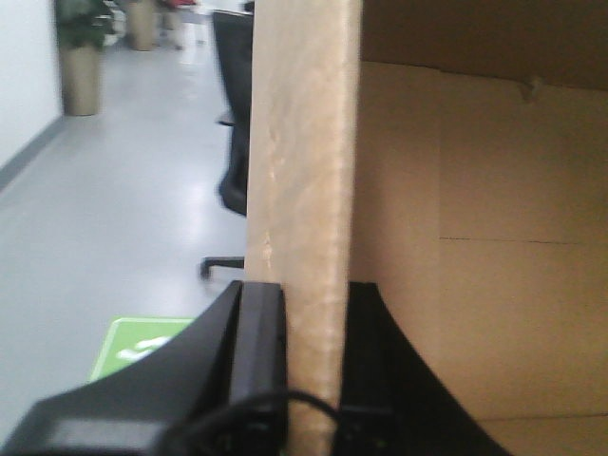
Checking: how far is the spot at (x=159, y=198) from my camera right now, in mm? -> 2446
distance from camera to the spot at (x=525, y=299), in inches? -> 14.1
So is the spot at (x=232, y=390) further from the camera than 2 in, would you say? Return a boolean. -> True
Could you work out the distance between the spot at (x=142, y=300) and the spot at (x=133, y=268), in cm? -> 21.5
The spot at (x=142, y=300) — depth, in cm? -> 172.7
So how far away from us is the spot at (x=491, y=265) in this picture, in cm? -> 35.5
